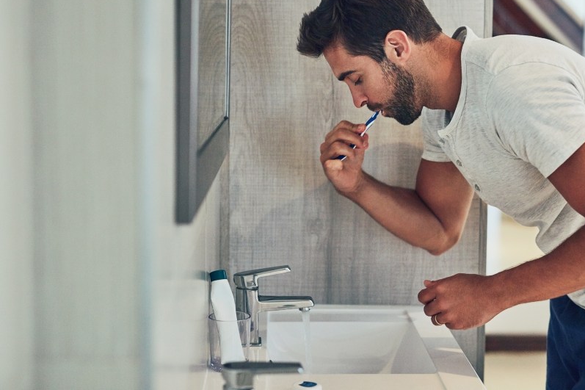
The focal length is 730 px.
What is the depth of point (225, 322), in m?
1.06
